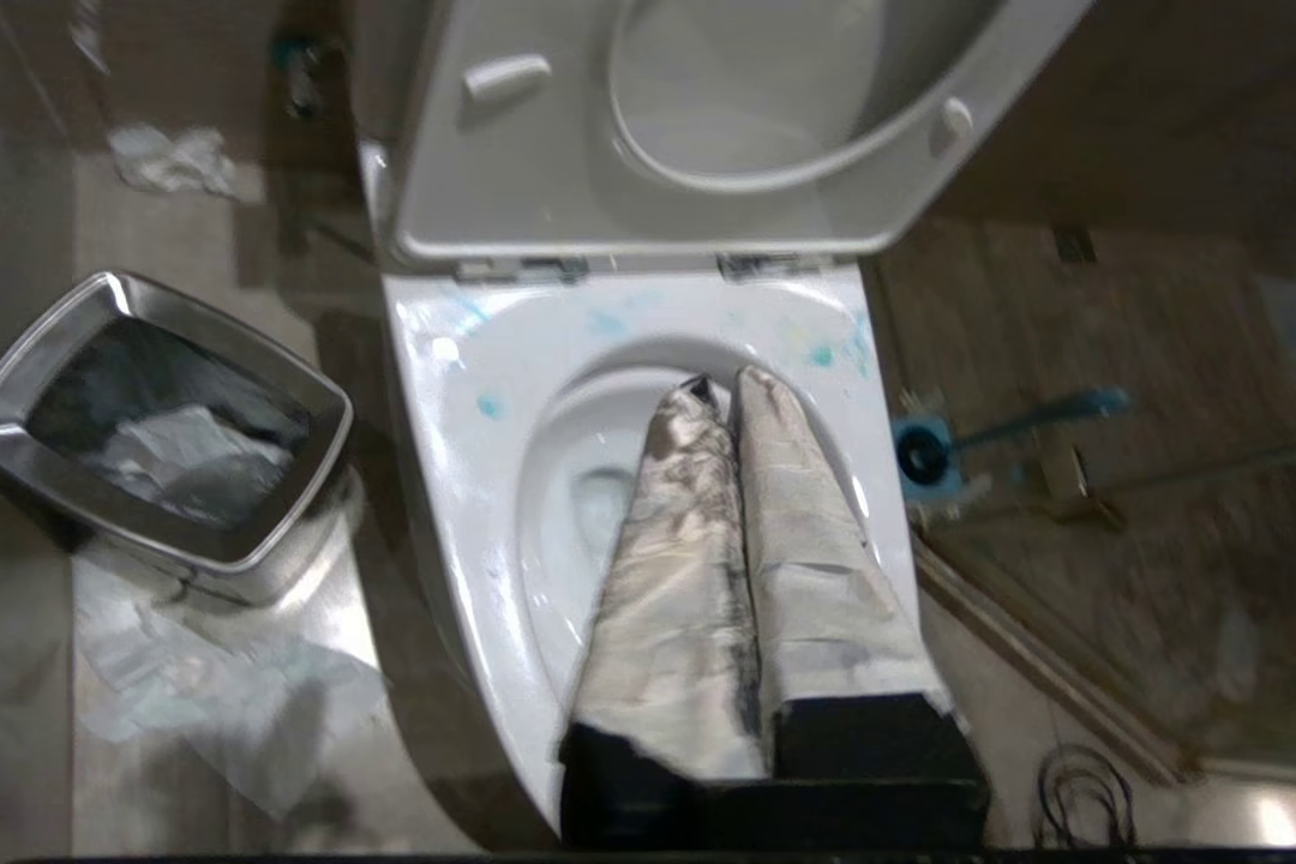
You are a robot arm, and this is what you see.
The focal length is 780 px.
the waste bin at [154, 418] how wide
approx. 0.252 m
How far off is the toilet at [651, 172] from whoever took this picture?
approx. 0.514 m
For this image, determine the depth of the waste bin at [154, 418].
approx. 0.708 m
